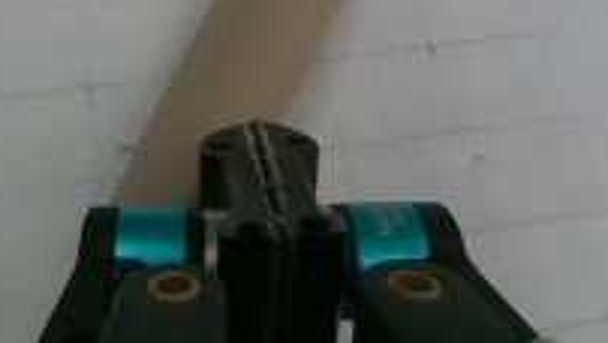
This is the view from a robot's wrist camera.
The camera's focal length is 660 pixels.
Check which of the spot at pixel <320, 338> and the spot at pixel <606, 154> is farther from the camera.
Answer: the spot at pixel <606, 154>
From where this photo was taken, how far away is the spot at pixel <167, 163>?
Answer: 97 mm
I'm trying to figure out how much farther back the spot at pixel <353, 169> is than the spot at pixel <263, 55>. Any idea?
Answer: 22 mm
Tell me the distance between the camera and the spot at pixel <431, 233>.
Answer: 77 mm
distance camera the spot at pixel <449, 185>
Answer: 131 mm
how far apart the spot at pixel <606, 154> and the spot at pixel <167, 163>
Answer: 90 mm
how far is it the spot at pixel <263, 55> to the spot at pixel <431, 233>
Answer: 44 mm
